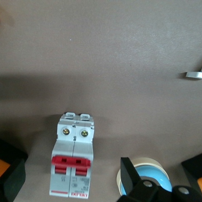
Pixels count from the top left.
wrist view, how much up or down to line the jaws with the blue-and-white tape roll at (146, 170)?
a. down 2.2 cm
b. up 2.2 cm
a. down 2.2 cm
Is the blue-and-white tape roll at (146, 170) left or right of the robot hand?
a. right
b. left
a. right
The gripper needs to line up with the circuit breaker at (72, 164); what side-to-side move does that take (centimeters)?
Right 0.2 cm
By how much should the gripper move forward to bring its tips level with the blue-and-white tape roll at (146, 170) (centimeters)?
1.8 cm
